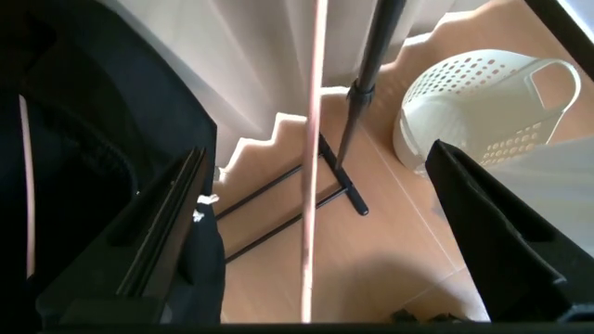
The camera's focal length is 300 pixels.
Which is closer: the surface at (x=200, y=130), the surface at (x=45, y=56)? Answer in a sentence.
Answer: Between the surface at (x=200, y=130) and the surface at (x=45, y=56), the one closer to the camera is the surface at (x=45, y=56).
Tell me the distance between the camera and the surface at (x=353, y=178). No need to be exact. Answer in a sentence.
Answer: The estimated depth of the surface at (x=353, y=178) from the camera is 119cm.
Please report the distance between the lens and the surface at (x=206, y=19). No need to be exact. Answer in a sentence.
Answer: The surface at (x=206, y=19) appears at a camera distance of 53cm.
